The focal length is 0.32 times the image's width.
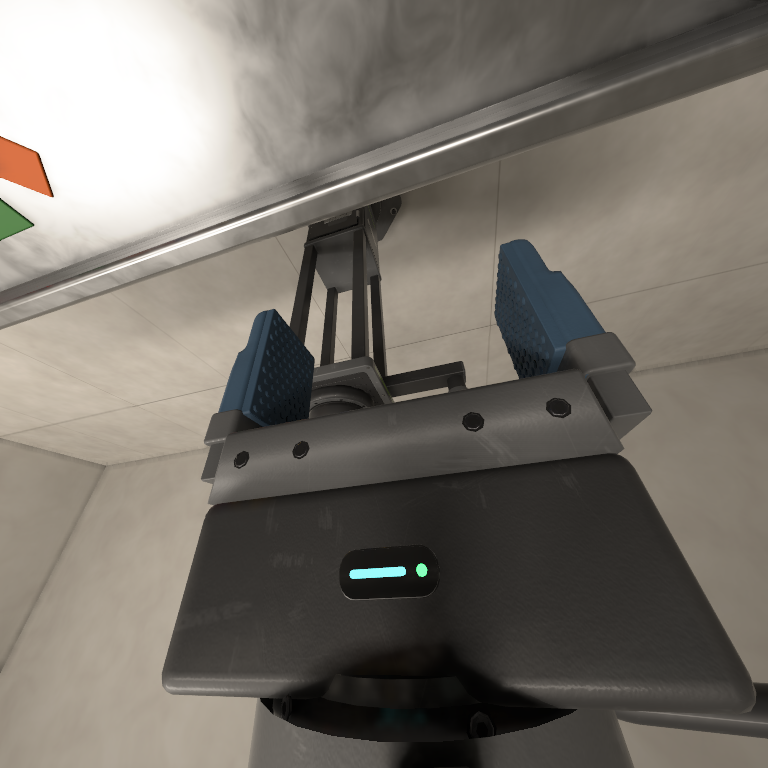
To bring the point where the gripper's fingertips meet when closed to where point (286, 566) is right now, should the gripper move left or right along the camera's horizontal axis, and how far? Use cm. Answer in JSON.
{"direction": "left", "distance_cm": 2.3}

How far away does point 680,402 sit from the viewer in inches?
76.99

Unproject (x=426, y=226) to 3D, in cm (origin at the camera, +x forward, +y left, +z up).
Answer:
(114.7, -17.7, 65.7)

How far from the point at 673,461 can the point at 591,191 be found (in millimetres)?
1802

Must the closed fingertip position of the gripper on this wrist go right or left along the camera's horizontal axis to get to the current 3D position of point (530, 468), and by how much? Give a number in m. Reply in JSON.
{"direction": "right", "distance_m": 0.026}

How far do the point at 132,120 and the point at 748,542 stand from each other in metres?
2.85

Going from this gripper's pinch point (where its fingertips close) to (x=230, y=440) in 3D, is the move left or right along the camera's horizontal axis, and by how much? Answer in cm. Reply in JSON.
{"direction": "left", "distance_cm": 4.7}

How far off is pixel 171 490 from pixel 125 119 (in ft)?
10.98

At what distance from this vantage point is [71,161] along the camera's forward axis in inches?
14.48

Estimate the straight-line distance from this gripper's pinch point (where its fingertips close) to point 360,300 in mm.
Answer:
437

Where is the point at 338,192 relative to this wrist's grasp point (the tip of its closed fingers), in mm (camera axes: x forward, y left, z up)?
(226, 61, 213)

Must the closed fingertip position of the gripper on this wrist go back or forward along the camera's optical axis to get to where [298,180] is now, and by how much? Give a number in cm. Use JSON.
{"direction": "forward", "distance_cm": 25.8}

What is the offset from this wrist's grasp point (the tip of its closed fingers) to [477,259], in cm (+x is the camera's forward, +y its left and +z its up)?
(115.7, -43.4, 54.8)

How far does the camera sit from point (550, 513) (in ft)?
0.16

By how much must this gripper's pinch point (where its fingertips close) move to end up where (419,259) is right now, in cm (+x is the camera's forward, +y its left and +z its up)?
(114.1, -16.1, 54.1)

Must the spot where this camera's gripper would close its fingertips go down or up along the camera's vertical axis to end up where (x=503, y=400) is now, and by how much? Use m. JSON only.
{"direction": "down", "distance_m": 0.037}

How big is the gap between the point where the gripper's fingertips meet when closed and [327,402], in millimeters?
362

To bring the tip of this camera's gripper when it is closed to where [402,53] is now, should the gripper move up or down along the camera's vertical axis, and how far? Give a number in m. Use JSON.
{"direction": "up", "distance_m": 0.334}

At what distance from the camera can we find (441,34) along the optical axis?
296 millimetres

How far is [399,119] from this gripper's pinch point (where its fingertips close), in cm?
37.8
